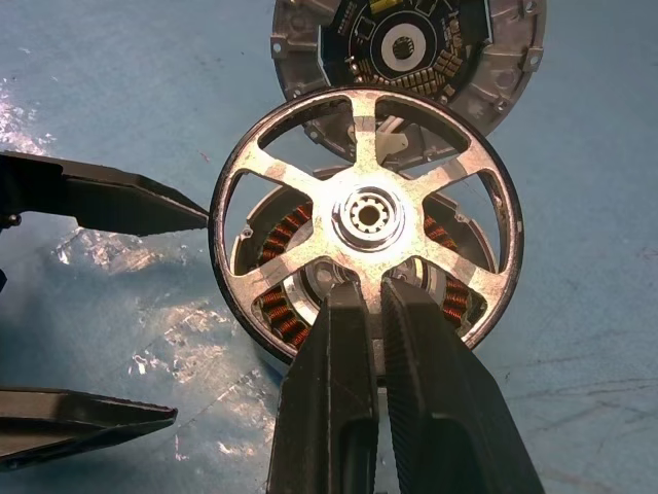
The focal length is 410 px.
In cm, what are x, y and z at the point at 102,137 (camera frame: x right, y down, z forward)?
(-12.3, -6.1, 22.4)

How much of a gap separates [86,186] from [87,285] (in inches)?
1.89

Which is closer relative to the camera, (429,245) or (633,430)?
(429,245)

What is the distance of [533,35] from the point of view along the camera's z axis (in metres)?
0.13

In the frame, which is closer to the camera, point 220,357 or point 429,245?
point 429,245

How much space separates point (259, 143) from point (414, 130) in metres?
0.07

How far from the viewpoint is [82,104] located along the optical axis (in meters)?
0.24

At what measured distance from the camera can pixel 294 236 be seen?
123mm

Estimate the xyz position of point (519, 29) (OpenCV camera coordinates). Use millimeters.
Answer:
(66, -73, 134)

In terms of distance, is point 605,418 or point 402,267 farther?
point 605,418

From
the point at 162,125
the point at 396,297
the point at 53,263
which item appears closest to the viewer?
the point at 396,297

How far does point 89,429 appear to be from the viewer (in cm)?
10.3

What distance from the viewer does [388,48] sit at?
5.62 inches

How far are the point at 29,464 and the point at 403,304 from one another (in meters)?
0.11

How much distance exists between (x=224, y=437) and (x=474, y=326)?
0.315 ft

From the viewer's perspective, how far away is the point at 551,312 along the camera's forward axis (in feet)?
0.57

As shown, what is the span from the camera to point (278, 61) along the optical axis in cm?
14.2

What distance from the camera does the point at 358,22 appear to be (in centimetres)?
13.8

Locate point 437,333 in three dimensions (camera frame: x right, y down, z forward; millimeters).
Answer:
(21, 16, 74)

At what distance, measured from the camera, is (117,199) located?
0.15 metres

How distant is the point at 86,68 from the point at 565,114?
0.31 m

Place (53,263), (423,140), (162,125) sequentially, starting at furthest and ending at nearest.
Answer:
(162,125) > (53,263) > (423,140)

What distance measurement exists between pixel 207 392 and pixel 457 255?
0.10 metres
